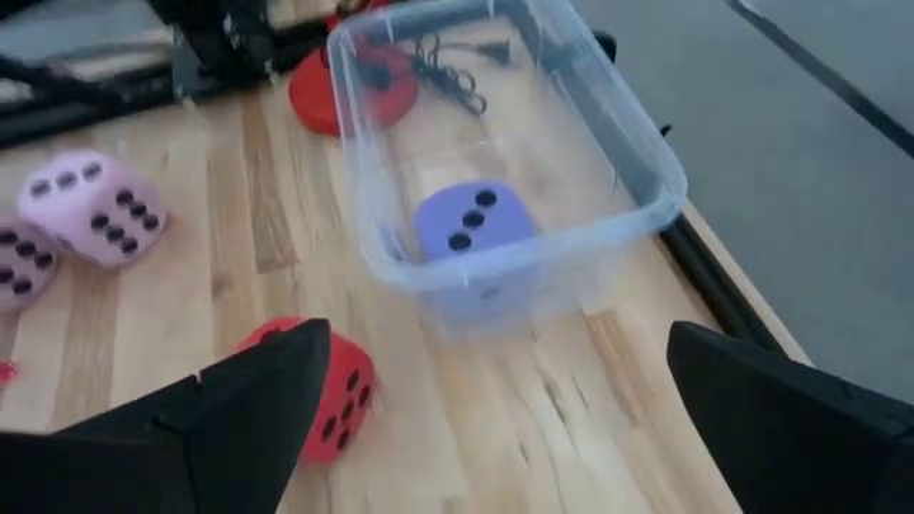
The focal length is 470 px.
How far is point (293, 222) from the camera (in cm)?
46.3
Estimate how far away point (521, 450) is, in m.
0.34
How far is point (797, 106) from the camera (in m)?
1.61
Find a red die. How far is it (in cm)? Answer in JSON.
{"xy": [347, 391], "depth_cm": 31.4}
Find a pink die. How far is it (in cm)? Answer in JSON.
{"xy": [87, 200], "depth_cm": 39.7}
